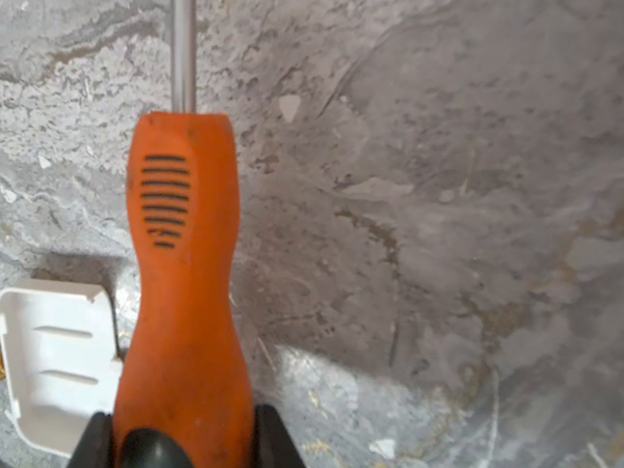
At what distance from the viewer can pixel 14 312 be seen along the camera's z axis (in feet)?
0.389

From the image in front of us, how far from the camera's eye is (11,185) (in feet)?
0.380

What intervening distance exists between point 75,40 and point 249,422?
0.101 m

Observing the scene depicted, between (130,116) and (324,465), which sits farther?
(324,465)

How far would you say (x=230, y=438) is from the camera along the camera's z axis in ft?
0.265

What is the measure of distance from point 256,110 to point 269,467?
0.072 metres

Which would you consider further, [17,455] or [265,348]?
[17,455]

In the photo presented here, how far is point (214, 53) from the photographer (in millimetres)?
101

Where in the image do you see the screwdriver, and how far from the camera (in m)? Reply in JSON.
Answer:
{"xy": [185, 280], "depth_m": 0.076}

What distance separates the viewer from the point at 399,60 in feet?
0.327

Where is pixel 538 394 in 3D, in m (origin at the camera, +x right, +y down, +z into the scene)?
(0.047, 0.032, 0.118)

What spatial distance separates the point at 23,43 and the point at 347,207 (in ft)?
0.336

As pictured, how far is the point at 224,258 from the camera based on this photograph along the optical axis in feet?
0.264

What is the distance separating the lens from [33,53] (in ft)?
0.340

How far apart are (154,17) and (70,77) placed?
0.030 m

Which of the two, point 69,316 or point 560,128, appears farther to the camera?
point 69,316

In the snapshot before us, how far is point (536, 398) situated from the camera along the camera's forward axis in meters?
0.118

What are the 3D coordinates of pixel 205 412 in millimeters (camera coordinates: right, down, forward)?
(-20, 31, 78)
